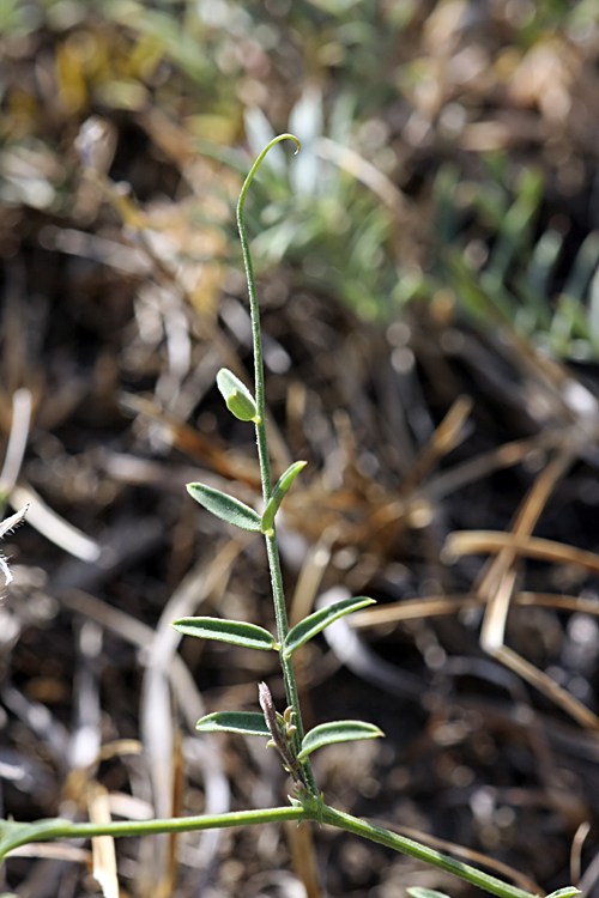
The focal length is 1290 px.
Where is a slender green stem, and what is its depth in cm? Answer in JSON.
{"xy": [266, 460], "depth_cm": 17.2}
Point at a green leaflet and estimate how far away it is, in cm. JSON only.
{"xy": [227, 632], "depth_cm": 17.8}
